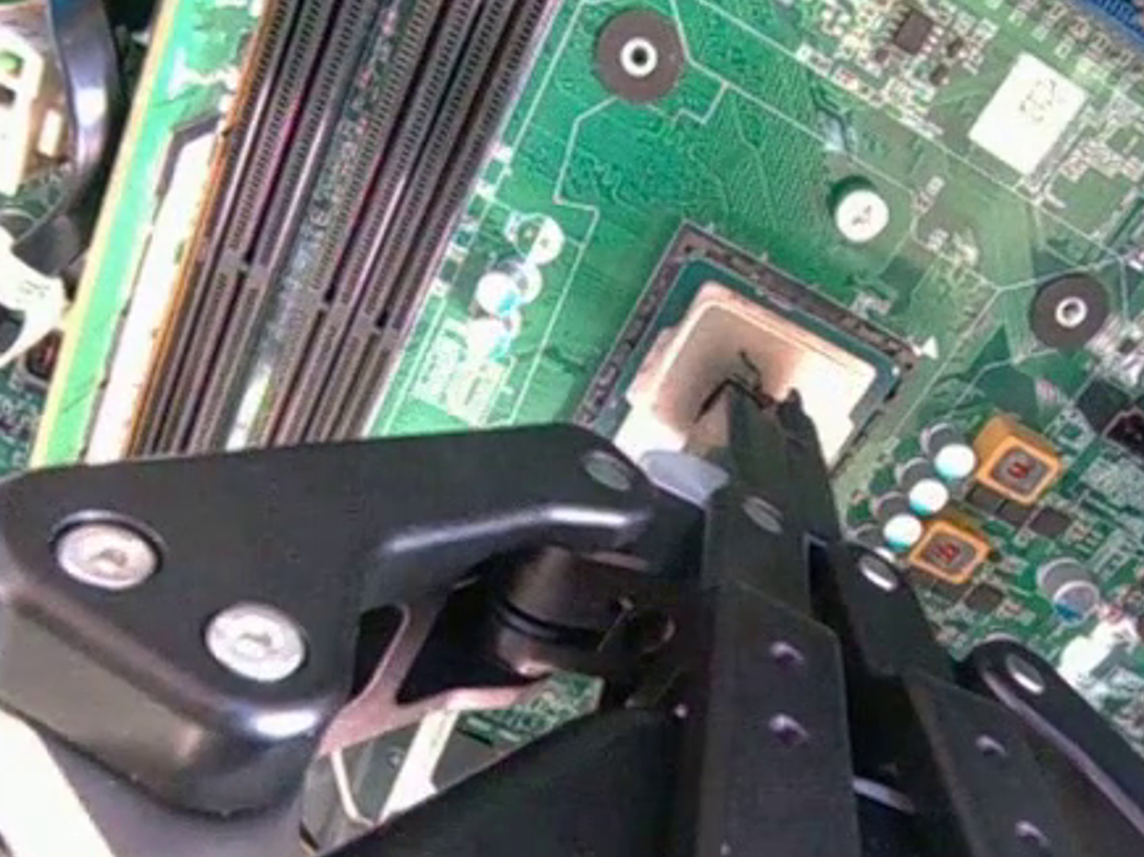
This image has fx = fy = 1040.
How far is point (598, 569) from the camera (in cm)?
10.9
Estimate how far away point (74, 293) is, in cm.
14.4
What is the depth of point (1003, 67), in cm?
14.3
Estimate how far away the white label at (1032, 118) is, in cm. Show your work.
Real span ≈ 1.1 cm
Edges: (997, 94), (1058, 136)
Apparent span = √((1058 - 997)² + (136 - 94)²) = 74 px
Distance = focal length × real span / apparent span = 1040 × 1.1 / 74 = 15.5 cm
